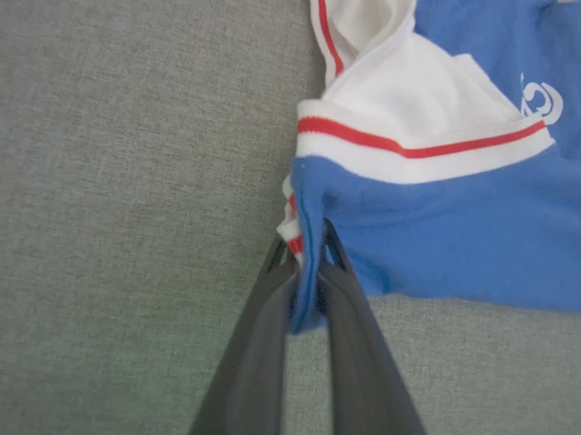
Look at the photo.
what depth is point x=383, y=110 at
Roughly 12.6 cm.
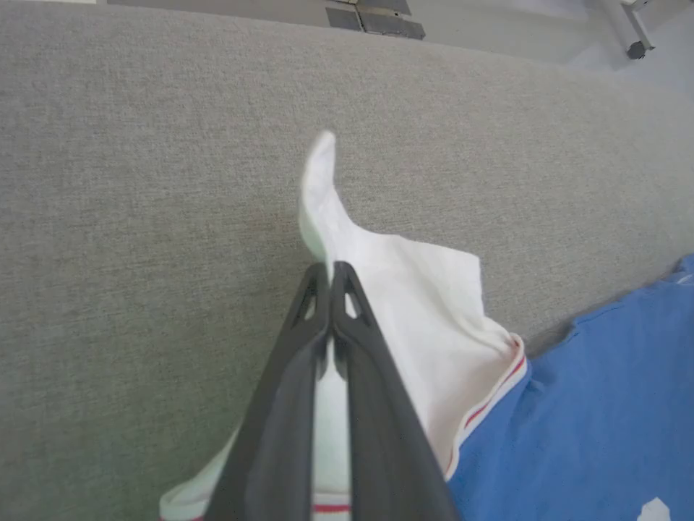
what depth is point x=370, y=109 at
Roughly 19.9 cm.
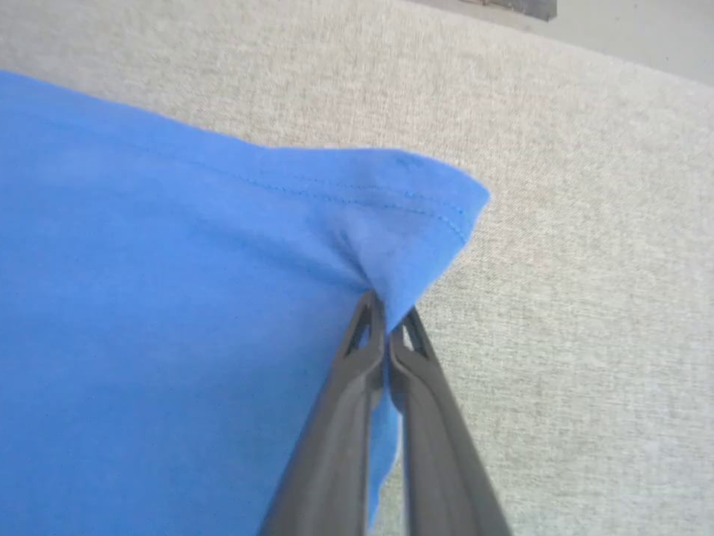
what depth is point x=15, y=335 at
Roughly 11.9 cm.
